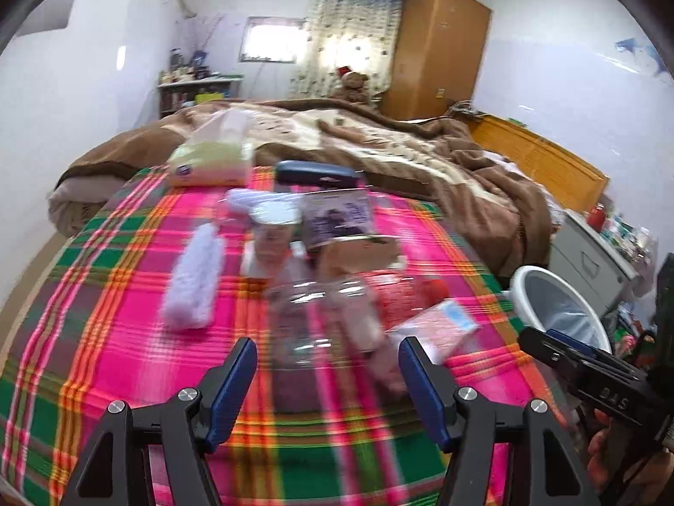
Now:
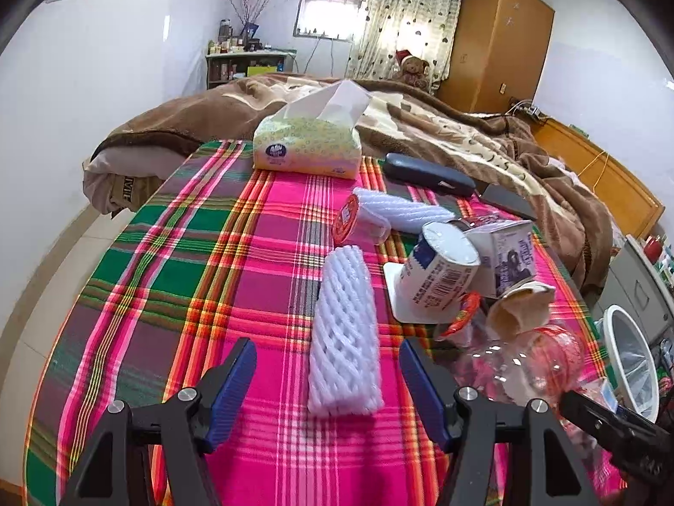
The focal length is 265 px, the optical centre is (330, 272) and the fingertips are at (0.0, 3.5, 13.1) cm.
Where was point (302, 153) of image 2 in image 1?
[203, 170]
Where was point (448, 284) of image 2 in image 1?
[269, 241]
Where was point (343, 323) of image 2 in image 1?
[187, 266]
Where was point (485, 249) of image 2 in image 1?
[304, 210]
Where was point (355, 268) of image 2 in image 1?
[207, 236]
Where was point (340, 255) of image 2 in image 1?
[199, 231]
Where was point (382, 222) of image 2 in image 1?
[245, 210]
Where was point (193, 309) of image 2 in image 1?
[113, 274]
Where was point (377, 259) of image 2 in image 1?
[241, 237]
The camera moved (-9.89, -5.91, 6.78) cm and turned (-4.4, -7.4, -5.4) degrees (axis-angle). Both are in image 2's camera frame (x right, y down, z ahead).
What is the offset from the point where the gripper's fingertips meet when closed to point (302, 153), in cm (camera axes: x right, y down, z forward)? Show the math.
In image 1: (203, 170)
Lens distortion: too large to triangulate
Depth by eye ≈ 29.1 cm
Right of the camera ≈ -3.3 cm
Down from the camera ≈ -14.1 cm
Offset = (right, down, depth) − fingertips = (-3.3, -14.1, 29.1) − (0.0, 3.5, 13.1) = (-3.3, -17.6, 16.0) cm
Would closing now pinch that exact spot? no
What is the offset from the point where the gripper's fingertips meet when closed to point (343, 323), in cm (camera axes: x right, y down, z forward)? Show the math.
In image 1: (187, 266)
Lens distortion: too large to triangulate
Depth by eye ≈ 14.4 cm
Right of the camera = (x − centre x) × depth ÷ focal length = (343 − 330) × 14.4 ÷ 265 = 0.7 cm
Down from the camera = (y − centre y) × depth ÷ focal length = (323 − 272) × 14.4 ÷ 265 = 2.8 cm
Offset = (right, down, depth) − fingertips = (0.7, 2.8, 14.4) − (0.0, 3.5, 13.1) = (0.7, -0.7, 1.3) cm
Would closing now pinch that exact spot? maybe
